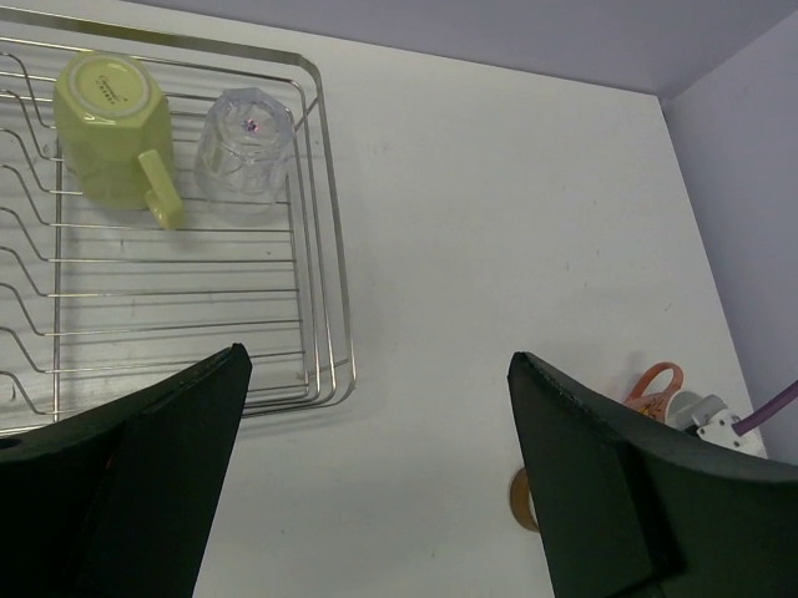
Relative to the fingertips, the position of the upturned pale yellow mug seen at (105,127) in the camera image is higher.
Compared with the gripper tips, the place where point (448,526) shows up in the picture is lower.
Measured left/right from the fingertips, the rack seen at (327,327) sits 0.066 m to the left.
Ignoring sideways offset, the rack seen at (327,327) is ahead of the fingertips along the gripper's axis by 0.207 m.
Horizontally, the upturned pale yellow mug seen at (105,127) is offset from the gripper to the left.
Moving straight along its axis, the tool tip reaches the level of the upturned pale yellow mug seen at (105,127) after 0.210 m.
